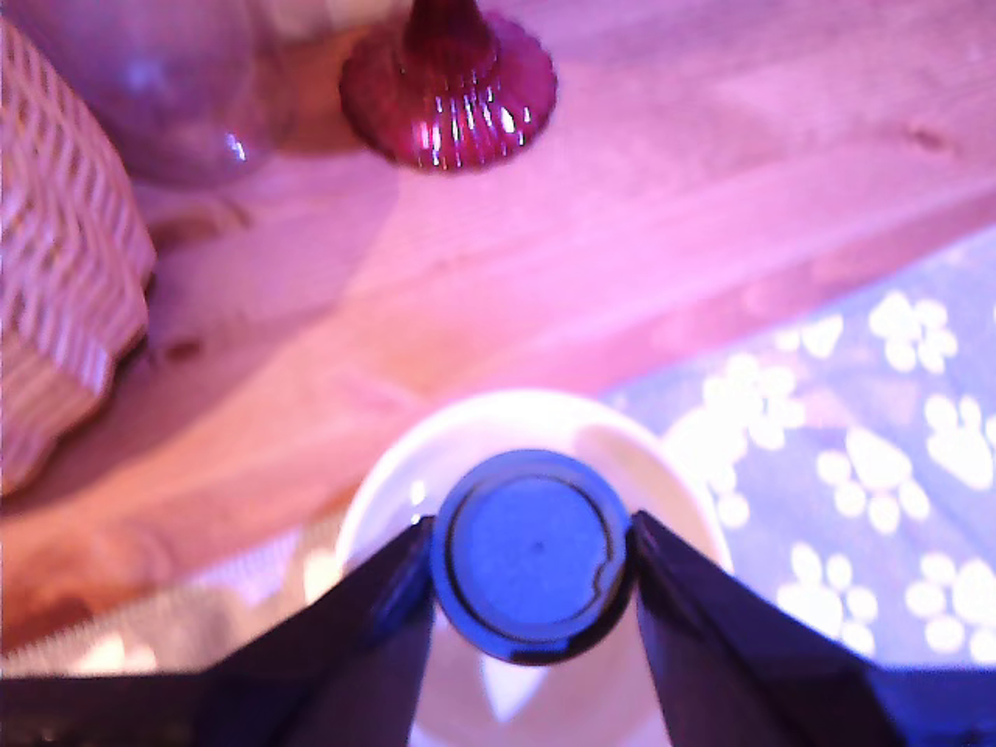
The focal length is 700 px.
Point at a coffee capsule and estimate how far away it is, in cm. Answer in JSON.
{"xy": [531, 556], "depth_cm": 11.8}
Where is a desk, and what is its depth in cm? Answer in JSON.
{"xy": [671, 204], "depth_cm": 28.3}
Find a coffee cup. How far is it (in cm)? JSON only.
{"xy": [648, 466], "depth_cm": 15.7}
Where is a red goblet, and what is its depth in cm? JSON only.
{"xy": [447, 87], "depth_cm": 27.9}
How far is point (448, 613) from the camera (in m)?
0.116
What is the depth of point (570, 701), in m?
0.195
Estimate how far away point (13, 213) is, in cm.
17.0
